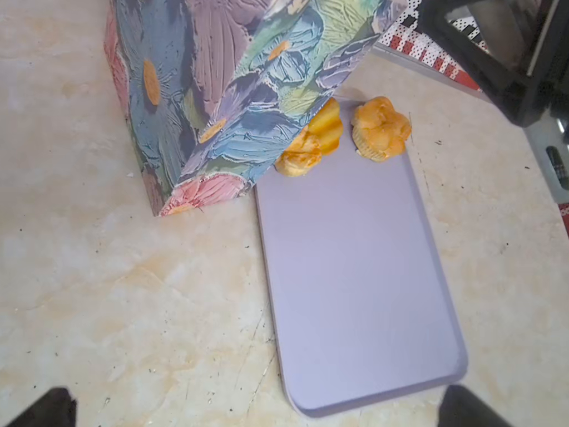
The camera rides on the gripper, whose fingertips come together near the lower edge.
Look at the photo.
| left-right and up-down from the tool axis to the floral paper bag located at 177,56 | Left by 0.05 m and up by 0.05 m. |
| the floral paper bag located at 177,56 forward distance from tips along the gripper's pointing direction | 0.21 m. |
